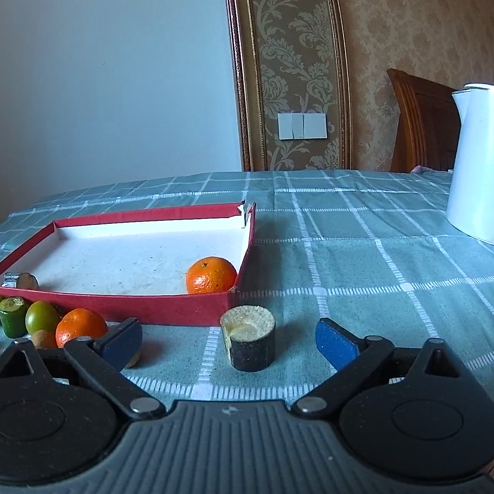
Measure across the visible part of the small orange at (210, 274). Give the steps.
Actual size ≈ 4.1 cm
Endpoints: (186, 276), (236, 272)
Apparent size = √((236 - 186)² + (276 - 272)²) = 50 px
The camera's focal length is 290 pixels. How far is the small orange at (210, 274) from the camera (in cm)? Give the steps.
Distance from the camera = focal length · actual size / apparent size = 290 · 4.1 / 50 = 23.8 cm
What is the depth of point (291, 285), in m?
0.255
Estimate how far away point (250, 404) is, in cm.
5.6
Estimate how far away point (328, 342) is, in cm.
11.6
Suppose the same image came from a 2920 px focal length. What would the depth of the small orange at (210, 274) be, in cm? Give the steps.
Distance from the camera = focal length · actual size / apparent size = 2920 · 4.1 / 50 = 239.4 cm
